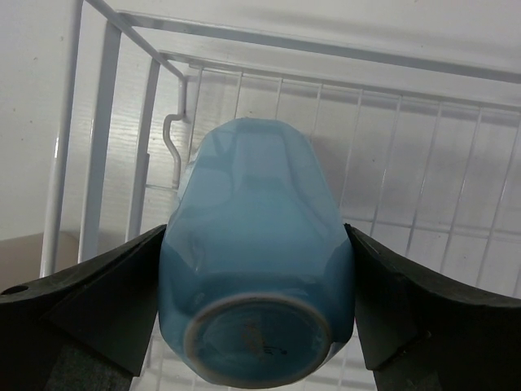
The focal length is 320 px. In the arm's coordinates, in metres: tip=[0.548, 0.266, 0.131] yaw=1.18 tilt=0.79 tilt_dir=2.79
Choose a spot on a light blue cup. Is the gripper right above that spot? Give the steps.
Light blue cup: pixel (253, 211)
Spot straight below the gripper: (255, 233)
Offset right in the picture ≈ 0.002 m
Offset up in the picture ≈ 0.016 m
Picture right, in the arm's axes = (cos(yaw), sin(yaw)) = (cos(1.18), sin(1.18)) = (0.381, 0.925)
Picture up, in the arm's axes = (-sin(yaw), cos(yaw)) = (-0.925, 0.381)
Move = offset right * picture right + offset up * picture up = 0.002 * (0.381, 0.925) + 0.016 * (-0.925, 0.381) = (-0.014, 0.008) m
Target = tip + move = (0.548, 0.266) + (-0.014, 0.008) = (0.534, 0.274) m
Length of the move = sqrt((-0.014)^2 + 0.008^2) = 0.016 m
Lined up (within 0.02 m)? 0.016 < 0.02, so yes
